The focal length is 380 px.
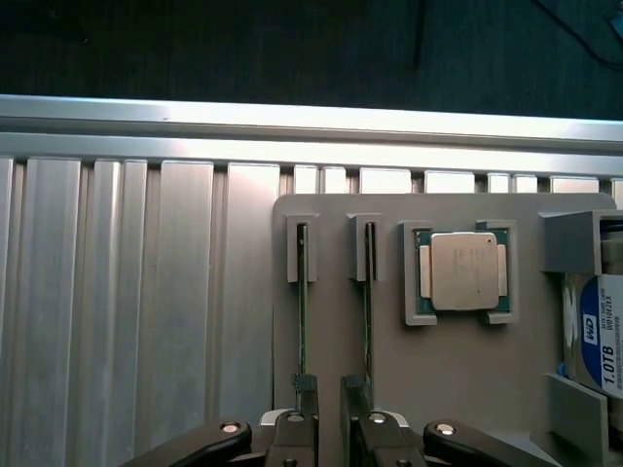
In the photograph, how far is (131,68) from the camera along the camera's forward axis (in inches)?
42.22

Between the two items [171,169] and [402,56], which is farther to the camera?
[402,56]

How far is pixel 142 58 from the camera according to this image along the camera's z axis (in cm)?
107.6

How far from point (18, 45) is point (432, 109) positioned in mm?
1185

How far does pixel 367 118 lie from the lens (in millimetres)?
236

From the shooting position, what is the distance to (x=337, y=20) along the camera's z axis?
1115 mm

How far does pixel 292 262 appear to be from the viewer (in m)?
0.201

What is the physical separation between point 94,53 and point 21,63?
19.9 centimetres

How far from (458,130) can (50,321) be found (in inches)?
10.75

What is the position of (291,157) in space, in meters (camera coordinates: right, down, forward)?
(-0.012, -0.049, 0.234)

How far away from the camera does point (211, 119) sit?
232mm

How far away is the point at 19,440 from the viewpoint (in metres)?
0.221

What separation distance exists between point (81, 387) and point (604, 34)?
1.581 metres

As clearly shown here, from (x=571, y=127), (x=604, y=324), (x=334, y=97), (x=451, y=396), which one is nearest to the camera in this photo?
(x=604, y=324)

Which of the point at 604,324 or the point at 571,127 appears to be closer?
the point at 604,324

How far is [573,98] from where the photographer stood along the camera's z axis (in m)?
1.146

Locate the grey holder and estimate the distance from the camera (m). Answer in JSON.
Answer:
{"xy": [468, 388], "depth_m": 0.221}

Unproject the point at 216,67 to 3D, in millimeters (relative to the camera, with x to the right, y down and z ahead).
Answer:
(-268, -486, 1086)
